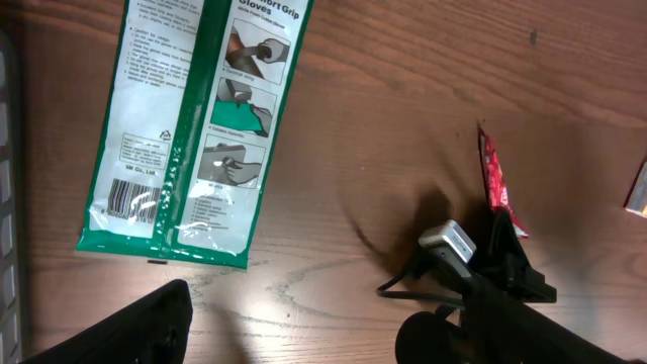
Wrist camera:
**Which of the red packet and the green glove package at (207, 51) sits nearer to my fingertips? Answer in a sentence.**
The green glove package is closer.

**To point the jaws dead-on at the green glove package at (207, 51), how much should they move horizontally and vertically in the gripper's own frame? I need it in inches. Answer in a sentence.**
Move 3.7 inches to the left and 2.0 inches up.

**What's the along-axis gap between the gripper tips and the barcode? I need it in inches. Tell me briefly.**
About 6.4 inches, forward only.

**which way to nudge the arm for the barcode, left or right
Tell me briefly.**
left

